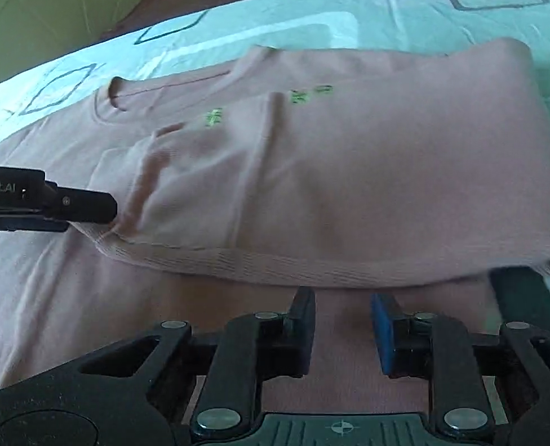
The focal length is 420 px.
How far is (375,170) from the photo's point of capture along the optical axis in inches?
8.69

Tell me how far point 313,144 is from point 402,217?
0.084 m

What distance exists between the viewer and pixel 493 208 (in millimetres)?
178

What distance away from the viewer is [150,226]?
0.248 metres

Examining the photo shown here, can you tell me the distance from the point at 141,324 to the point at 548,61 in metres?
0.334

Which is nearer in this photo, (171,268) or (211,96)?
(171,268)

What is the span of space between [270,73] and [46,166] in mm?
237

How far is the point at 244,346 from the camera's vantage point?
85mm

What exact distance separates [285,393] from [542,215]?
0.136 m

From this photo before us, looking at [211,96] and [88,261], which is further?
[211,96]

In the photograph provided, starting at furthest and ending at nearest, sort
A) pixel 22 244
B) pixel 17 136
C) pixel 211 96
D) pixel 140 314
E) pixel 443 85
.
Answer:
1. pixel 17 136
2. pixel 211 96
3. pixel 22 244
4. pixel 443 85
5. pixel 140 314

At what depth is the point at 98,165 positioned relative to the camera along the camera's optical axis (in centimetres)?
32.8

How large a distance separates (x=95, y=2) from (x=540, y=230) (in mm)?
1828

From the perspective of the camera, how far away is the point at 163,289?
0.722 feet

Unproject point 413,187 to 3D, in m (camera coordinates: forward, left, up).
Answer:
(0.203, -0.069, 0.018)

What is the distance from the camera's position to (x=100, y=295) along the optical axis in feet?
0.758

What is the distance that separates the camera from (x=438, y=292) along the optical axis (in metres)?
0.170

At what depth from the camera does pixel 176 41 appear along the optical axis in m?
0.490

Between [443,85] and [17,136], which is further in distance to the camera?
[17,136]

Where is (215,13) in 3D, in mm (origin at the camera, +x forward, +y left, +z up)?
(523, 90, 282)

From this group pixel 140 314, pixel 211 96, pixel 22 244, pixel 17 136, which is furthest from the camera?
pixel 17 136

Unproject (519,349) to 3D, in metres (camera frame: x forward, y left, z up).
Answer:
(0.071, -0.048, -0.027)
